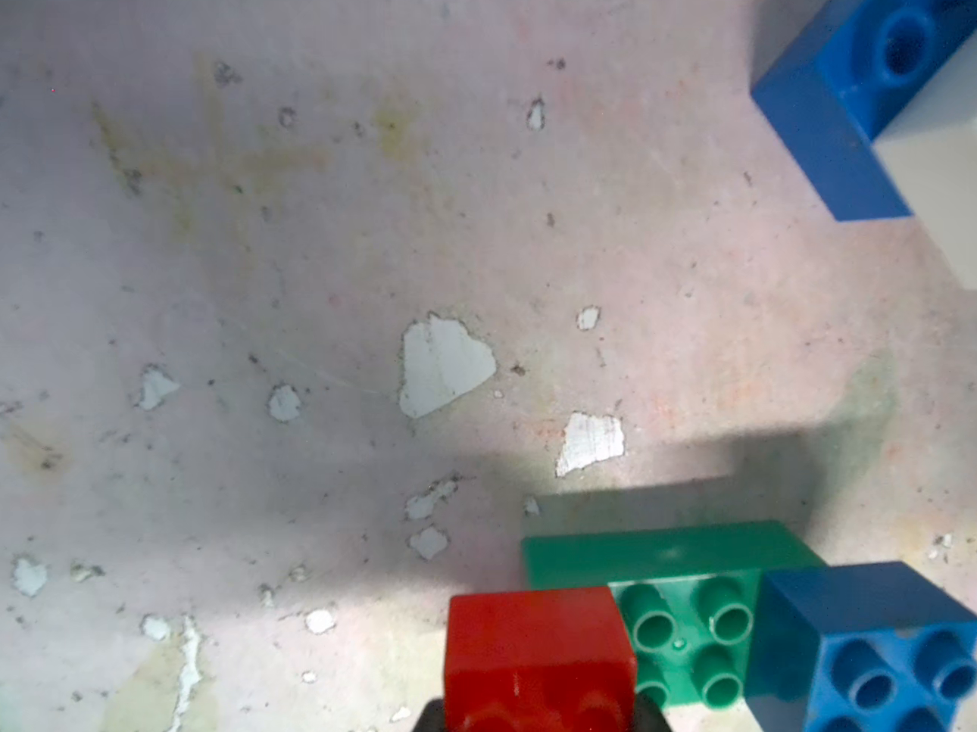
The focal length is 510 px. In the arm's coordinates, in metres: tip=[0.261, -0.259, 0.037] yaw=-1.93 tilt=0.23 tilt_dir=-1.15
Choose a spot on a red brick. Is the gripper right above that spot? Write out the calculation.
Red brick: pixel (535, 652)
Going straight down, the gripper lands at: (539, 703)
Gap right in the image ≈ -0.002 m
Gap up in the image ≈ 0.019 m
Image right, in the arm's axes = (cos(yaw), sin(yaw)) = (cos(-1.93), sin(-1.93)) = (-0.352, -0.936)
Image up, in the arm's axes = (-sin(yaw), cos(yaw)) = (0.936, -0.352)
Move = gap right · image right + gap up · image up = -0.002 · (-0.352, -0.936) + 0.019 · (0.936, -0.352) = (0.018, -0.005) m
Goal = tip + move = (0.261, -0.259) + (0.018, -0.005) = (0.279, -0.264) m
Length of the move = √(0.018² + (-0.005)²) = 0.019 m
Lined up (within 0.02 m)? 0.019 < 0.02, so yes
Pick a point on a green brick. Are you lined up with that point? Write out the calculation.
Green brick: pixel (685, 627)
Going straight down, the gripper lands at: (539, 703)
Gap right in the image ≈ 0.031 m
Gap up in the image ≈ 0.006 m
Image right, in the arm's axes = (cos(yaw), sin(yaw)) = (cos(-1.93), sin(-1.93)) = (-0.352, -0.936)
Image up, in the arm's axes = (-sin(yaw), cos(yaw)) = (0.936, -0.352)
Move = gap right · image right + gap up · image up = 0.031 · (-0.352, -0.936) + 0.006 · (0.936, -0.352) = (-0.005, -0.031) m
Goal = tip + move = (0.261, -0.259) + (-0.005, -0.031) = (0.256, -0.290) m
Length of the move = √((-0.005)² + (-0.031)²) = 0.031 m
Lined up (within 0.02 m)? 0.031 ≥ 0.02, so no
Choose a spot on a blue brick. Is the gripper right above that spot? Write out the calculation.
Blue brick: pixel (866, 667)
Going straight down, the gripper lands at: (539, 703)
Gap right in the image ≈ 0.054 m
Gap up in the image ≈ 0.014 m
Image right, in the arm's axes = (cos(yaw), sin(yaw)) = (cos(-1.93), sin(-1.93)) = (-0.352, -0.936)
Image up, in the arm's axes = (-sin(yaw), cos(yaw)) = (0.936, -0.352)
Move = gap right · image right + gap up · image up = 0.054 · (-0.352, -0.936) + 0.014 · (0.936, -0.352) = (-0.006, -0.055) m
Goal = tip + move = (0.261, -0.259) + (-0.006, -0.055) = (0.255, -0.314) m
Length of the move = √((-0.006)² + (-0.055)²) = 0.055 m
Lined up (within 0.02 m)? 0.055 ≥ 0.02, so no
